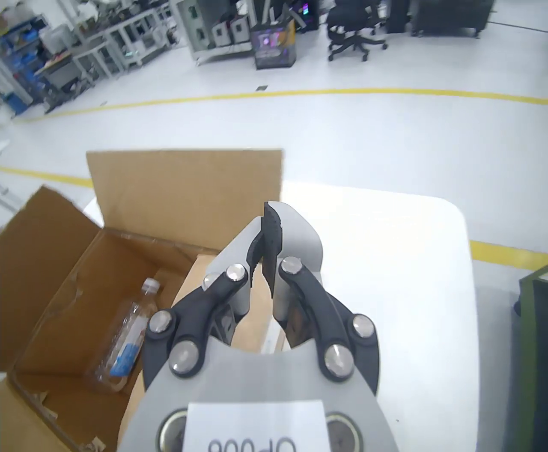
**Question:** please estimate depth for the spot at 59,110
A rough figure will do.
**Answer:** Approx. 12 feet.

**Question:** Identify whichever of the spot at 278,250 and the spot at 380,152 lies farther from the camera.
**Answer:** The spot at 380,152.

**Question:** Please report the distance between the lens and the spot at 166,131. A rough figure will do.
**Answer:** Approx. 7 feet.

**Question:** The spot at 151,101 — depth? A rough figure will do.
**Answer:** Approx. 9 feet.

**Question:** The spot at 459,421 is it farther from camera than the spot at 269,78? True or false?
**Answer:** False.

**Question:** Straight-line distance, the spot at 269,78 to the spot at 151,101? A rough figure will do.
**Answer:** Approx. 5 feet.

